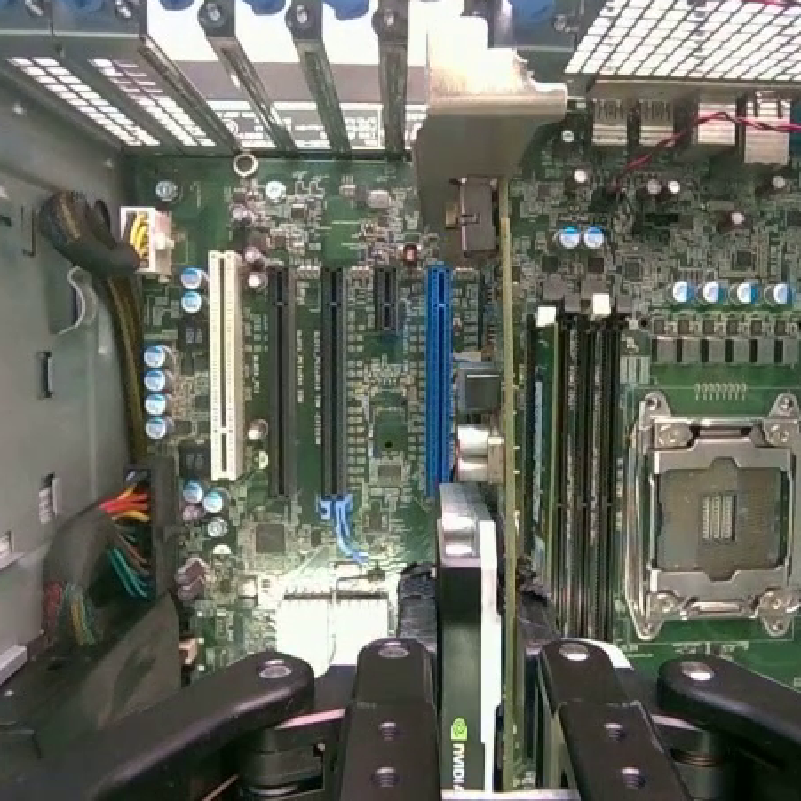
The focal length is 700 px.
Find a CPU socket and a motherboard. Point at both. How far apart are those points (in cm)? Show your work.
CPU socket: at (720, 489), depth ≈ 28.5 cm
Motherboard: at (709, 325), depth ≈ 28.1 cm
Gap across the image ≈ 6.7 cm
Depth gap = 28.5 − 28.1 = 0.4 cm
Total distance = √(gap across the image² + depth gap²) = √(6.7² + 0.4²) = 6.7 cm
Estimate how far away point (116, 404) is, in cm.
26.4
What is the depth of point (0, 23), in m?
0.159
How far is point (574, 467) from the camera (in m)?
0.282
